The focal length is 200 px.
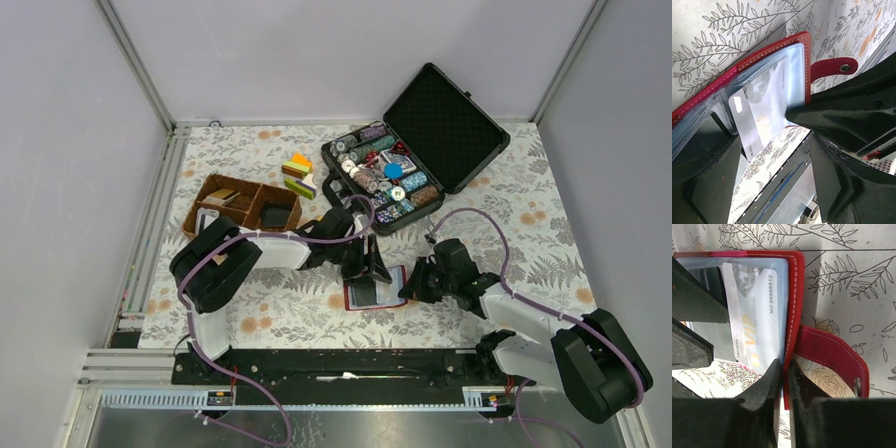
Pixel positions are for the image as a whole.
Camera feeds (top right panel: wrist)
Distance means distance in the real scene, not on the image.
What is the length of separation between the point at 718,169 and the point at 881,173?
0.232 feet

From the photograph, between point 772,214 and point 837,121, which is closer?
point 837,121

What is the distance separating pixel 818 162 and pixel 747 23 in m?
0.092

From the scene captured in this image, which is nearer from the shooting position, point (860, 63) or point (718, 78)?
point (718, 78)

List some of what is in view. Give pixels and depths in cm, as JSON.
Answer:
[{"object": "half-seated card", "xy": [743, 121], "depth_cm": 14.1}]

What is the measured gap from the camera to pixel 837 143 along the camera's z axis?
0.197 meters

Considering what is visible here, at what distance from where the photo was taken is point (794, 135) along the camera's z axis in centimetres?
27.7

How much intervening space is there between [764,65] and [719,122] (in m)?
0.047

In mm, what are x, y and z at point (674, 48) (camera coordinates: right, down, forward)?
(-49, -29, 89)

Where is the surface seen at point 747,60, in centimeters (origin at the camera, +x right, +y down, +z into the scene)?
(-2.3, -3.3, 12.6)

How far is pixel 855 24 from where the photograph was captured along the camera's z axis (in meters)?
0.280

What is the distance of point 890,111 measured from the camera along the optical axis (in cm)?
15.0

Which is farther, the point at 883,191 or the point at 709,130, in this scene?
the point at 709,130

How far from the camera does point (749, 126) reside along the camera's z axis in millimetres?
152

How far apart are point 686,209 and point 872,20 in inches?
14.57

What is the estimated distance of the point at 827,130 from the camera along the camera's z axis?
0.629 ft

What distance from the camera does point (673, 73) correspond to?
0.307ft

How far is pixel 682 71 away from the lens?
0.097m
